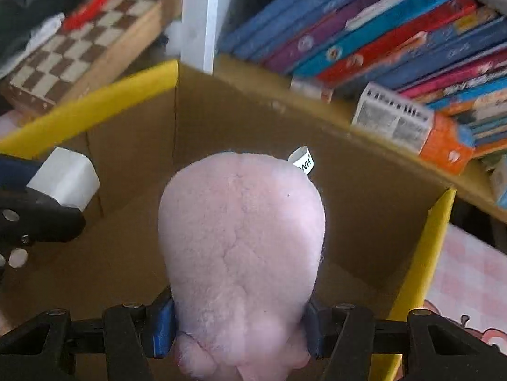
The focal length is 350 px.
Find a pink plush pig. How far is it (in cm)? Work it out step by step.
Location: (242, 222)
Edges: (166, 268), (316, 270)
Span in pixels = sqrt((316 - 166)**2 + (270 - 268)**2) = 150 px
True span ~ 5.3 cm
Depth = focal length * true span / span in pixels = 350 * 5.3 / 150 = 12.4 cm
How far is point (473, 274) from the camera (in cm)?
29.6
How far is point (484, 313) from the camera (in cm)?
26.2
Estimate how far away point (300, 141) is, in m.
0.247
